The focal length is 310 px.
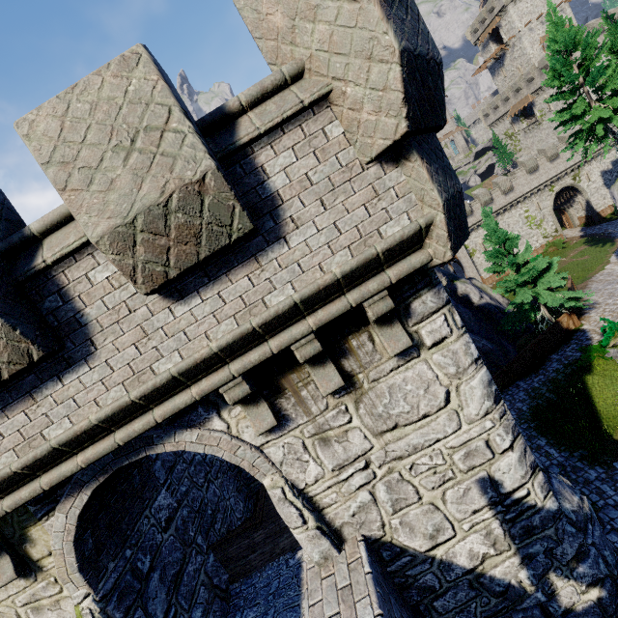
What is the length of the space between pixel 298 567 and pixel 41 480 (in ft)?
16.7

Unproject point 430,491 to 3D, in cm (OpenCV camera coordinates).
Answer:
(172, 259, 438)

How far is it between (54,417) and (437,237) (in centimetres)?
480

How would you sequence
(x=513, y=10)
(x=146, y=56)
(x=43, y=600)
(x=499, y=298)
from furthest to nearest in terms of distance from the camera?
1. (x=513, y=10)
2. (x=499, y=298)
3. (x=43, y=600)
4. (x=146, y=56)

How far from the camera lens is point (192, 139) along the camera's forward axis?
2760mm

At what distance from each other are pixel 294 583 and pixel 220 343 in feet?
18.4

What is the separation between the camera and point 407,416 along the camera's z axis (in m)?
4.22

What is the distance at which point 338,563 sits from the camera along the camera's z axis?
4.16m

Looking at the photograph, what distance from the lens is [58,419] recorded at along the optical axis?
3.53 meters

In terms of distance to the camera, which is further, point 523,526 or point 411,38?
point 523,526

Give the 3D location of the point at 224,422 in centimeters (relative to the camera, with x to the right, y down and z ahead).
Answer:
(-112, 151, 411)

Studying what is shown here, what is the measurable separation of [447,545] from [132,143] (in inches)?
249

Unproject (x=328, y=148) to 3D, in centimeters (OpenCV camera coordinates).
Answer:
(21, -171, 329)

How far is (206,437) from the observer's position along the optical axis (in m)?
4.05

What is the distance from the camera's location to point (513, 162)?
64.4 m

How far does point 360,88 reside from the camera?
9.85ft

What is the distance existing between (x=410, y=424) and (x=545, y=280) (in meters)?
23.0

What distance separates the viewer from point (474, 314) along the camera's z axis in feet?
84.5

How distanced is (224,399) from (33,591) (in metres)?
3.86

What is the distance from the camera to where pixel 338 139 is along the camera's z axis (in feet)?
10.8

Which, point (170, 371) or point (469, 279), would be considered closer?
point (170, 371)

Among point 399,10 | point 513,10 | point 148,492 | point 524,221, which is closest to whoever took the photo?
point 399,10

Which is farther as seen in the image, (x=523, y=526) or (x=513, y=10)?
(x=513, y=10)
